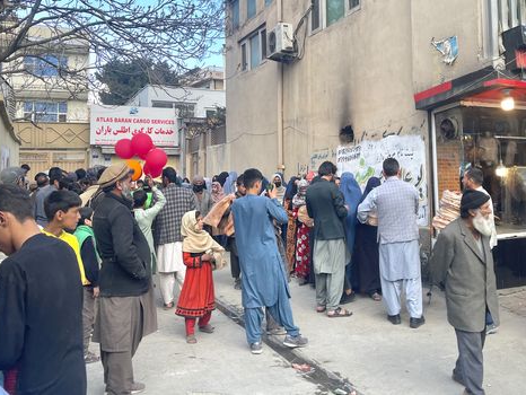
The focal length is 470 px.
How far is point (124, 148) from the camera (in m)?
7.60
